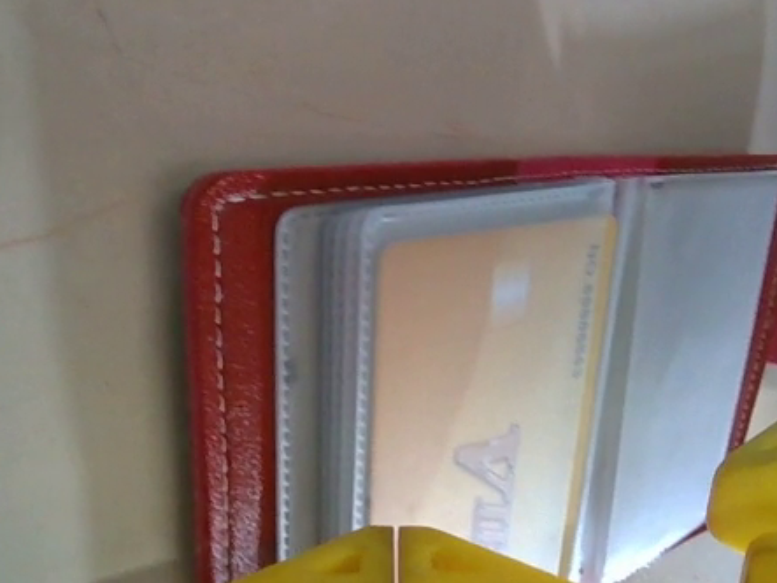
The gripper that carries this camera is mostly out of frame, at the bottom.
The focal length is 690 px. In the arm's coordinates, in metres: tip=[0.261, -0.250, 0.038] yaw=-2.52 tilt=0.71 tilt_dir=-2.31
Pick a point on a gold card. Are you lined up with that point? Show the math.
Gold card: pixel (479, 395)
Going straight down, the gripper lands at: (350, 526)
Gap right in the picture ≈ 0.025 m
Gap up in the picture ≈ 0.014 m
Picture right, in the arm's axes = (cos(yaw), sin(yaw)) = (cos(-2.52), sin(-2.52)) = (-0.813, -0.582)
Picture up, in the arm's axes = (-sin(yaw), cos(yaw)) = (0.582, -0.813)
Move = gap right × picture right + gap up × picture up = 0.025 × (-0.813, -0.582) + 0.014 × (0.582, -0.813) = (-0.012, -0.026) m
Target = tip + move = (0.261, -0.250) + (-0.012, -0.026) = (0.249, -0.276) m
Distance to move = √((-0.012)² + (-0.026)²) = 0.029 m
Lined up (within 0.02 m)? 0.029 ≥ 0.02, so no
